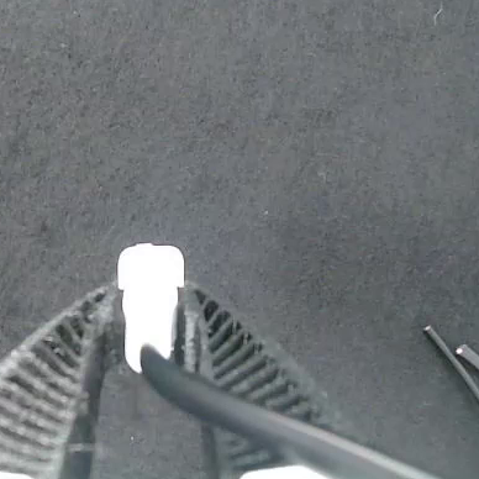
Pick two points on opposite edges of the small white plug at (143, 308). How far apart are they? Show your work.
Physical size ~ 1.2 cm
Edges: (122, 308), (177, 308)
Size in pixels = 177 - 122 = 55 px
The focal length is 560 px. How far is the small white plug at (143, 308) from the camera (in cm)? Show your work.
Depth = focal length * physical size / size in pixels = 560 * 1.2 / 55 = 12.2 cm
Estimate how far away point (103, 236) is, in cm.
21.4
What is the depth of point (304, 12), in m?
0.220
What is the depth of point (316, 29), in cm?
22.0
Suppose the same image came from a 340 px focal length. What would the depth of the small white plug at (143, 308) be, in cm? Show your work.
Depth = focal length * physical size / size in pixels = 340 * 1.2 / 55 = 7.4 cm
